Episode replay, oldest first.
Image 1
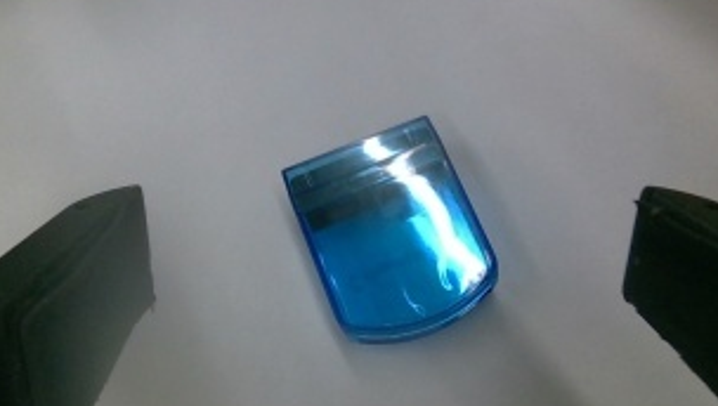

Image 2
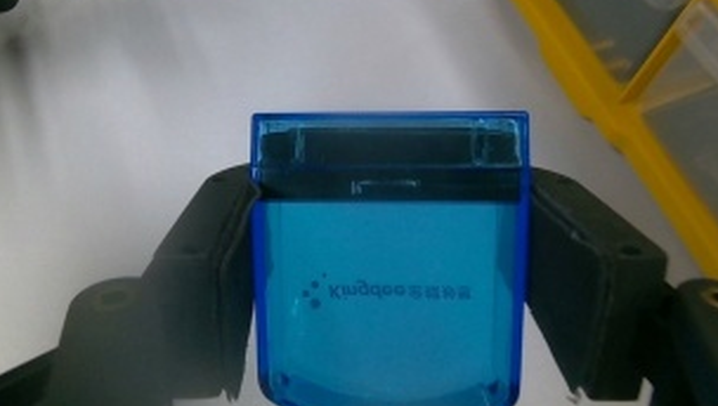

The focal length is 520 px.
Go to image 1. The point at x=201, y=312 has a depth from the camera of seven inches.
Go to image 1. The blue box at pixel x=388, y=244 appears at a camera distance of six inches.
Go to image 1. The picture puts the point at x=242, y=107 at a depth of eight inches.
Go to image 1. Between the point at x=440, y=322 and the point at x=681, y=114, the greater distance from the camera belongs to the point at x=681, y=114.
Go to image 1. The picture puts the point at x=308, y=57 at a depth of eight inches.
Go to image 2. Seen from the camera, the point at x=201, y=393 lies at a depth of three inches.
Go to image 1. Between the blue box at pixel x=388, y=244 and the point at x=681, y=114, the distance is four inches.
